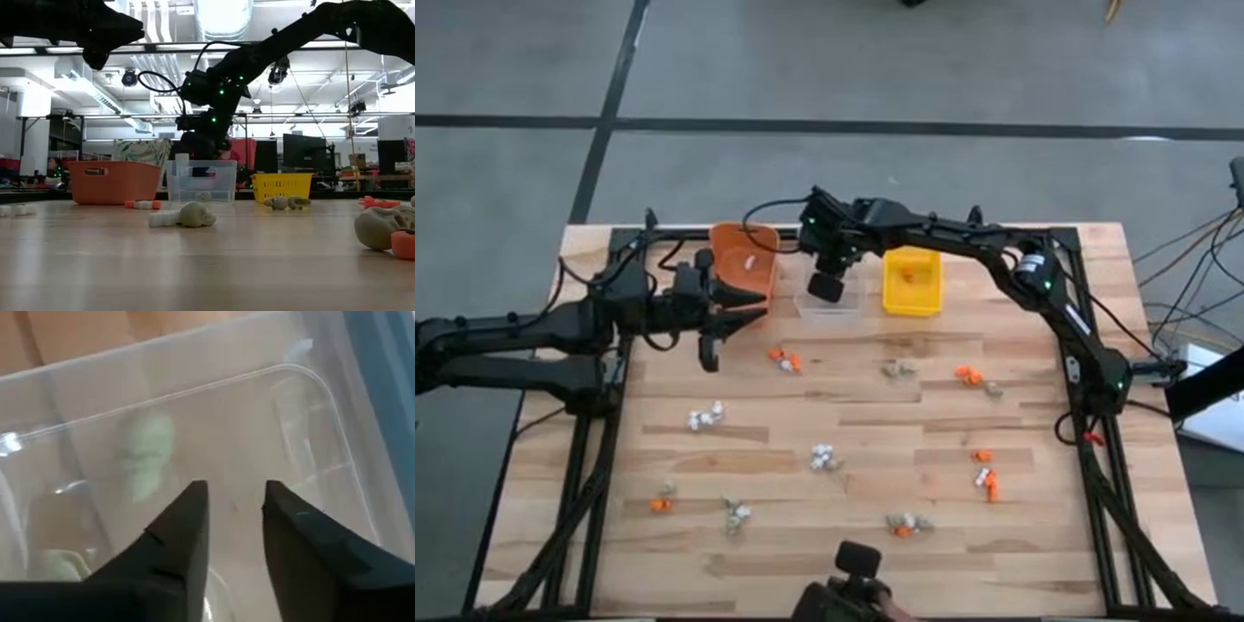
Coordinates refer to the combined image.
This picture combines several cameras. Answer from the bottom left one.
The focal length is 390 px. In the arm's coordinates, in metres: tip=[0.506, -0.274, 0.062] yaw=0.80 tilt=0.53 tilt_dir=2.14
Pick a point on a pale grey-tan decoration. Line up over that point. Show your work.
Pale grey-tan decoration: at (143, 452)
Spot straight below the gripper: (214, 502)
Offset right in the image ≈ -0.031 m
Offset up in the image ≈ 0.020 m
Image right, in the arm's axes = (cos(yaw), sin(yaw)) = (cos(0.80), sin(0.80)) = (0.697, 0.717)
Image up, in the arm's axes = (-sin(yaw), cos(yaw)) = (-0.717, 0.697)
Move = offset right * image right + offset up * image up = -0.031 * (0.697, 0.717) + 0.020 * (-0.717, 0.697) = (-0.036, -0.008) m
New position = tip + move = (0.506, -0.274) + (-0.036, -0.008) = (0.470, -0.282) m
Distance to move = sqrt((-0.036)^2 + (-0.008)^2) = 0.037 m
Lined up before the move (within 0.02 m)? 0.037 >= 0.02, so no
